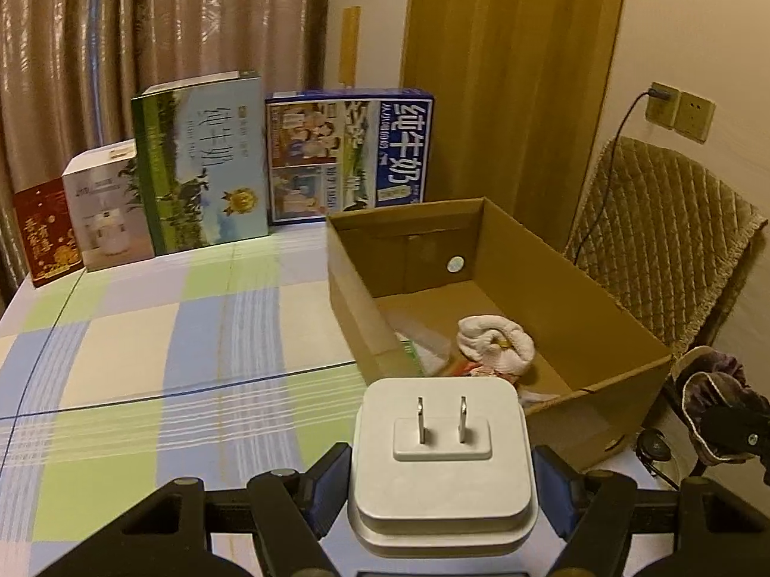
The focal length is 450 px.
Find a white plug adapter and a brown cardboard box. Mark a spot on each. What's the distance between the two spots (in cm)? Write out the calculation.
White plug adapter: at (443, 473), depth ≈ 12.3 cm
Brown cardboard box: at (390, 256), depth ≈ 54.3 cm
Gap in the image plane ≈ 16.0 cm
Depth gap = 54.3 − 12.3 = 42.0 cm
Straight-line distance = √(gap in the image plane² + depth gap²) = √(16.0² + 42.0²) = 44.9 cm
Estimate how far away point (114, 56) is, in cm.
88.9
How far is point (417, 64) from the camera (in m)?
0.695
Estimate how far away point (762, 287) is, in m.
0.656
